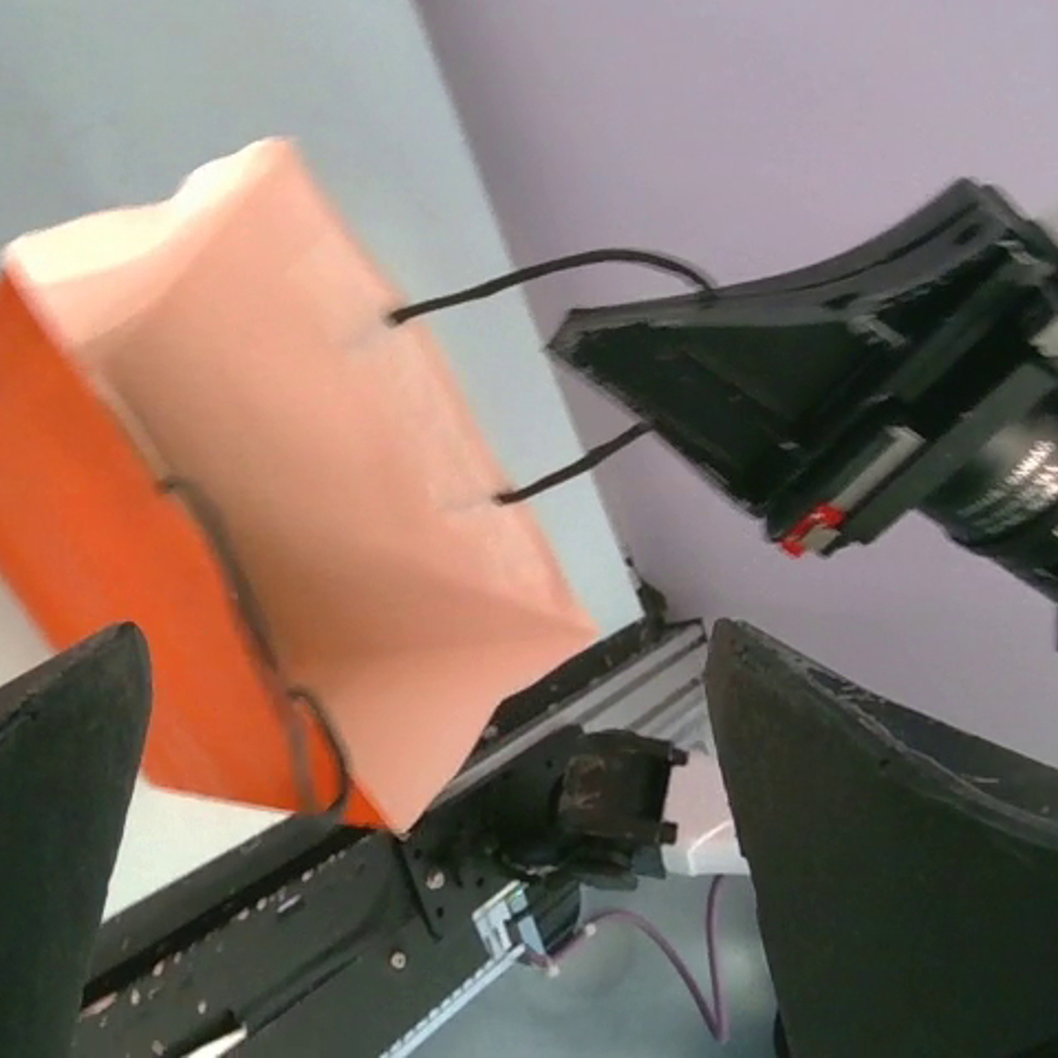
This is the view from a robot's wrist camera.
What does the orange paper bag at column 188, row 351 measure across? 21.5 cm
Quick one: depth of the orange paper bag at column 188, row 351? 31.6 cm
